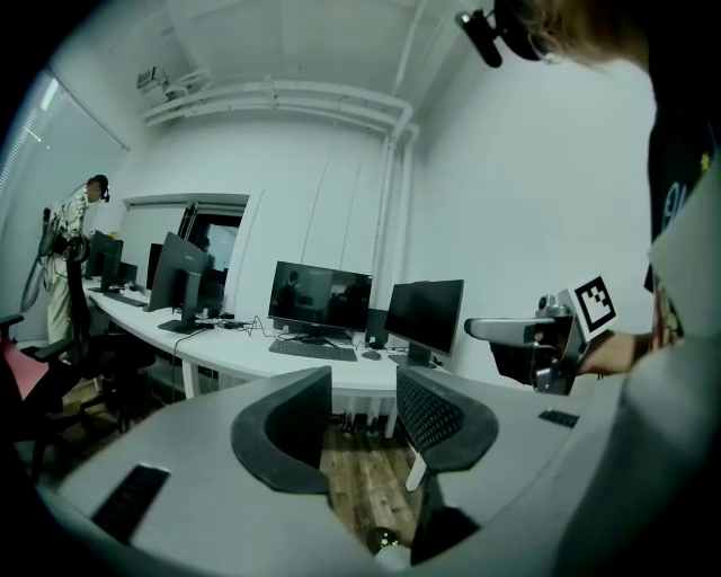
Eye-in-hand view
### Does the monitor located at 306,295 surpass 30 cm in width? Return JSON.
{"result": true}

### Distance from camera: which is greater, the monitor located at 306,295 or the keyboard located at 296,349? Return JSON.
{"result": "monitor"}

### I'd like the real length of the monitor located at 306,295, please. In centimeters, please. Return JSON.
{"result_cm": 61.4}

